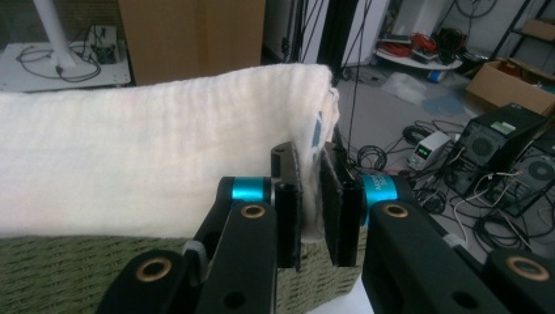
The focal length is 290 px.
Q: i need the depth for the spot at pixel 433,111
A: 2061 millimetres
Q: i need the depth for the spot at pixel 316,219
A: 83 millimetres
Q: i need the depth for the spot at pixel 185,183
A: 102 millimetres
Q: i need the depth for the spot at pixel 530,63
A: 2419 millimetres
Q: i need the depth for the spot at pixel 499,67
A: 2109 millimetres
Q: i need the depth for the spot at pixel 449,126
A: 1931 millimetres
